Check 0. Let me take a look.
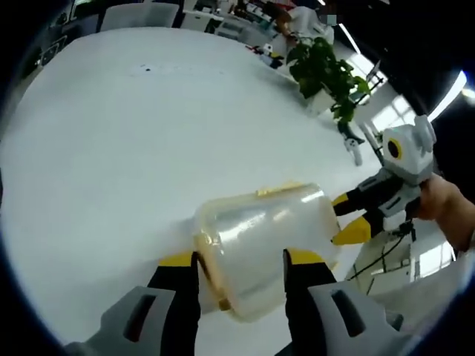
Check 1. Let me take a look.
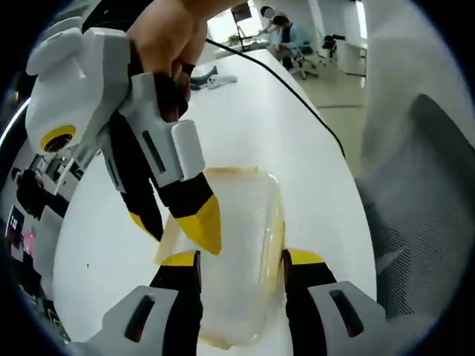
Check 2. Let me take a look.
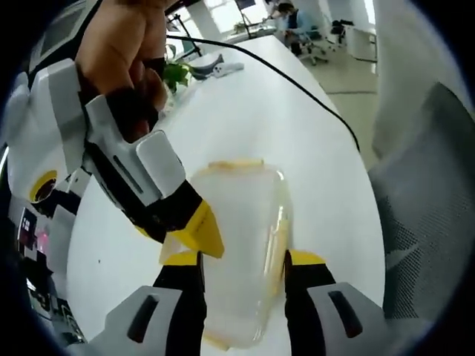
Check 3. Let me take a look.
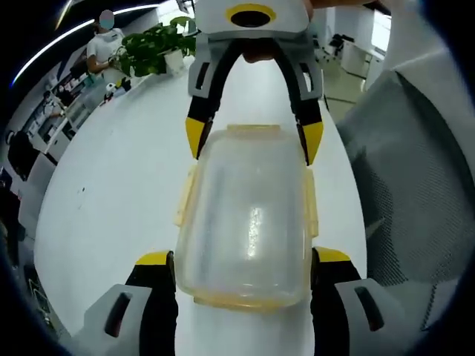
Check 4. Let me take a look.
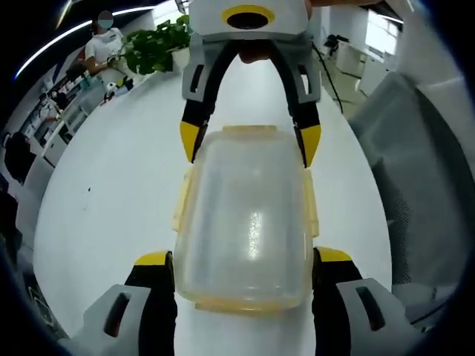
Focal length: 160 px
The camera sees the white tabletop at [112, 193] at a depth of 234 millimeters.
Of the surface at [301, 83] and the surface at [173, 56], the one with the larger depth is the surface at [173, 56].
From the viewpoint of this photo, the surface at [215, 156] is 195 millimeters away.
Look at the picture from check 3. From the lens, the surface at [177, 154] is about 267 millimeters away.
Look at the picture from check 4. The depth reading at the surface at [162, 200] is 217 millimeters.
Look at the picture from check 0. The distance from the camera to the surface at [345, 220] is 330 millimeters.
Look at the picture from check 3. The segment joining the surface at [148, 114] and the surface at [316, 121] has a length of 434 millimeters.
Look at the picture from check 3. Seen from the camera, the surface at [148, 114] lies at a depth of 369 millimeters.
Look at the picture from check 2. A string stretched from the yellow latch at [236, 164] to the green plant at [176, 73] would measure 450 millimeters.
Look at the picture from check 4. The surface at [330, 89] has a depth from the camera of 1825 millimeters.
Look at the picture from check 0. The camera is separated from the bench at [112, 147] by 160 millimeters.
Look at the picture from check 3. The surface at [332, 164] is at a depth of 225 millimeters.
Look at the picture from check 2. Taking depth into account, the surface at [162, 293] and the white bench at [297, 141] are 262 millimeters apart.
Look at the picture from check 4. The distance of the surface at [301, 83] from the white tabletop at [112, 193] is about 351 millimeters.
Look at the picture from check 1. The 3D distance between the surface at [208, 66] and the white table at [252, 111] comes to 1064 millimeters.
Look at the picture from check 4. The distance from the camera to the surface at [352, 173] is 214 millimeters.
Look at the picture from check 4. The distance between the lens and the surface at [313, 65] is 96 millimeters.
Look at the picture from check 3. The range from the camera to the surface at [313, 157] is 151 millimeters.
